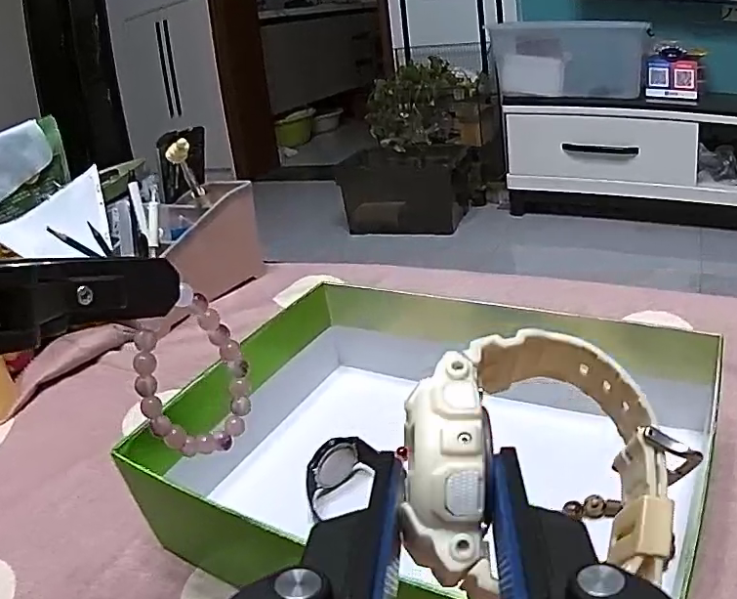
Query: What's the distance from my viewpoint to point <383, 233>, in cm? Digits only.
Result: 196.5
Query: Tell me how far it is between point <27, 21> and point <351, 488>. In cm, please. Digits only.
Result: 415.9
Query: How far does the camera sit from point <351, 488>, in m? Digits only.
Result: 0.345
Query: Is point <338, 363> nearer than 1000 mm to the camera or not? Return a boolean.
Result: True
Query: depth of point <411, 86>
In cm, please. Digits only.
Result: 196.2
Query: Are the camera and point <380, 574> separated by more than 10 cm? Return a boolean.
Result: False
